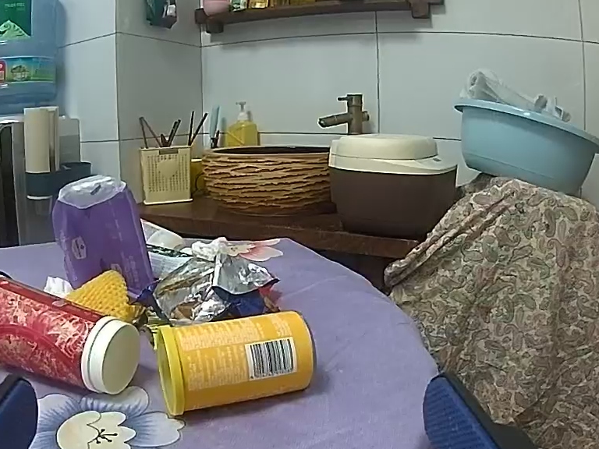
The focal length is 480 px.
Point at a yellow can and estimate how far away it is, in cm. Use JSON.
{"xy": [242, 358], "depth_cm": 34.2}
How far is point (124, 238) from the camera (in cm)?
52.1
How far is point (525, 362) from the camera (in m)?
0.745
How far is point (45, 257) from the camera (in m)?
0.752
